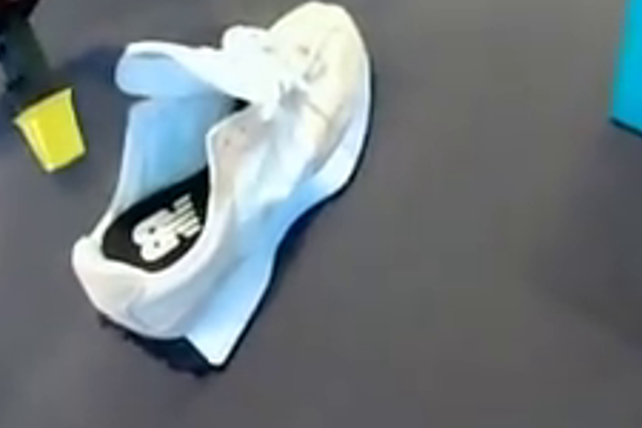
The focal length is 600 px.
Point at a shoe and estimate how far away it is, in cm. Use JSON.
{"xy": [252, 126], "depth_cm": 34.8}
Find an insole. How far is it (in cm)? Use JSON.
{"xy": [158, 229], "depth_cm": 36.7}
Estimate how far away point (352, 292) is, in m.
0.40
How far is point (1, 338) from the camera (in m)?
0.47
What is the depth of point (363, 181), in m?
0.43
